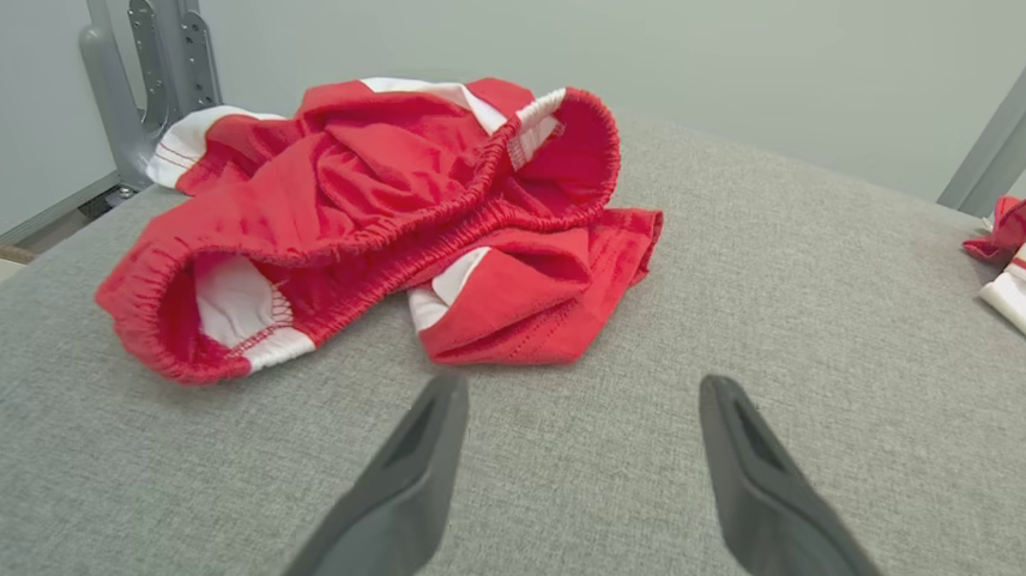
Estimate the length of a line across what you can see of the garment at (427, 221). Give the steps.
Real size ≈ 17.7 cm
Edges: (139, 239), (637, 209)
Apparent size = √((637 − 139)² + (239 − 209)²) = 499 px
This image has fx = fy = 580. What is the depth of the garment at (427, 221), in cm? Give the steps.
Depth = focal length × real size ÷ apparent size = 580 × 17.7 ÷ 499 = 20.6 cm
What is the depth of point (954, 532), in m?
0.191
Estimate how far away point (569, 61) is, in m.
0.677
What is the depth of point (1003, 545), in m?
0.191
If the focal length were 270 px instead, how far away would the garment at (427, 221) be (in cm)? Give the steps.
Depth = focal length × real size ÷ apparent size = 270 × 17.7 ÷ 499 = 9.6 cm
